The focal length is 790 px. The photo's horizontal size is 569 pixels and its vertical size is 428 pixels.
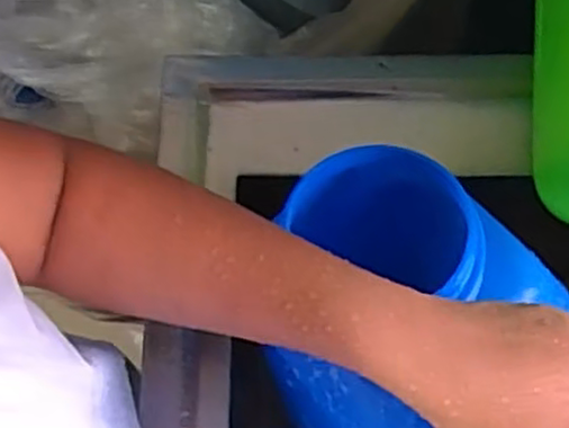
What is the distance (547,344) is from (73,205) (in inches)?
9.27

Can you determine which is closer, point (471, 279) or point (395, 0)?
point (471, 279)

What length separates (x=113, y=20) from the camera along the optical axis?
0.771 metres

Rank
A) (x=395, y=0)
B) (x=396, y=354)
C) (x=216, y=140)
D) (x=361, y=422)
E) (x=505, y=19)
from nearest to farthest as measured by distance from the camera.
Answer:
(x=396, y=354), (x=361, y=422), (x=216, y=140), (x=395, y=0), (x=505, y=19)

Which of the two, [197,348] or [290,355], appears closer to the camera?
[290,355]

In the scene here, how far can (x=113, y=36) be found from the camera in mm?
769

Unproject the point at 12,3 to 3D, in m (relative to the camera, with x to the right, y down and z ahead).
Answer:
(-0.257, -0.198, 0.733)

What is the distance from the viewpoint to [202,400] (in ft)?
2.123

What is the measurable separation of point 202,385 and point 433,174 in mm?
278

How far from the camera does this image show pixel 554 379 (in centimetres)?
36.6

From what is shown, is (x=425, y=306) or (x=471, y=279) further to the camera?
(x=471, y=279)

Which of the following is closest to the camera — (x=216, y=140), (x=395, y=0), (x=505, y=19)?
(x=216, y=140)

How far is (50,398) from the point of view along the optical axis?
326 mm

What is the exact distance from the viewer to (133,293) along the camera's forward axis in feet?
1.324

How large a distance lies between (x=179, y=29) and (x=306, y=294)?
467mm

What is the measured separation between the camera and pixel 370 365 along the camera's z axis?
0.380 metres

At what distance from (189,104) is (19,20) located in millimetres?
238

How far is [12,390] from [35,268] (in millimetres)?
97

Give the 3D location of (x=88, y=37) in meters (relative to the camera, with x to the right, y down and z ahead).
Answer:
(-0.192, -0.172, 0.760)

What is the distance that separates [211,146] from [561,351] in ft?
1.025

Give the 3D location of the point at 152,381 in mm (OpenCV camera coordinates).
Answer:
(-102, 128, 635)

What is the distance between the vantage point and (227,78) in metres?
0.620

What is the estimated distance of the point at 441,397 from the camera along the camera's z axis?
14.57 inches
